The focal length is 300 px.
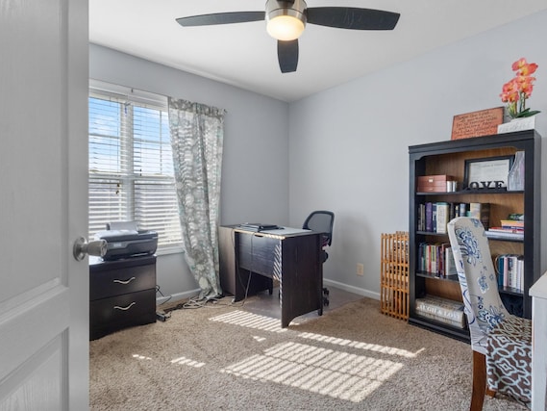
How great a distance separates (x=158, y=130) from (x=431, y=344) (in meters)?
3.21

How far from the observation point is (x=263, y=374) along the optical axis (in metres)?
1.92

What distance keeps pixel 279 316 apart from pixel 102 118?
2.48 meters

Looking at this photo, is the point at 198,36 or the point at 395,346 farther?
the point at 198,36

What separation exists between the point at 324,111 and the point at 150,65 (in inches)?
80.4

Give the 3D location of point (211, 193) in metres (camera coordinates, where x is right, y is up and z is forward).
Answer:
(-0.68, 0.13, 3.43)

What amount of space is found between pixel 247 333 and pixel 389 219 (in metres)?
1.82

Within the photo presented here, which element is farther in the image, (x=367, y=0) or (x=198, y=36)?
(x=198, y=36)

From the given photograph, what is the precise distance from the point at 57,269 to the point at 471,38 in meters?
3.26

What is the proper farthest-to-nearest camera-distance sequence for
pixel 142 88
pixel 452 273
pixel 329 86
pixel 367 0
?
1. pixel 329 86
2. pixel 142 88
3. pixel 452 273
4. pixel 367 0

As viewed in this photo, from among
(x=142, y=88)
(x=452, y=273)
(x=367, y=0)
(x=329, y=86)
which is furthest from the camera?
(x=329, y=86)

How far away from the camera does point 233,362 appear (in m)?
2.07

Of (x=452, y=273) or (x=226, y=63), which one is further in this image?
(x=226, y=63)

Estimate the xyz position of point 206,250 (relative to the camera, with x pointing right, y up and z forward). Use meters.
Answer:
(-0.74, -0.50, 3.39)

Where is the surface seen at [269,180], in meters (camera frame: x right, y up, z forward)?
(-0.05, 0.34, 4.14)

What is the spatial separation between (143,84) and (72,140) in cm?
268

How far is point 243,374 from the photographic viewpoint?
1.92 m

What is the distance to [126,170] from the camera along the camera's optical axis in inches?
121

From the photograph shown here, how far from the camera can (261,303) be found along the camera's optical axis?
322 centimetres

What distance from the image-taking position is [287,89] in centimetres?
383

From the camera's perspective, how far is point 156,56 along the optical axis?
3.04m

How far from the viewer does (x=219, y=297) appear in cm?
338

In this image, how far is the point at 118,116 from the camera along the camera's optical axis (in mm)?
3005
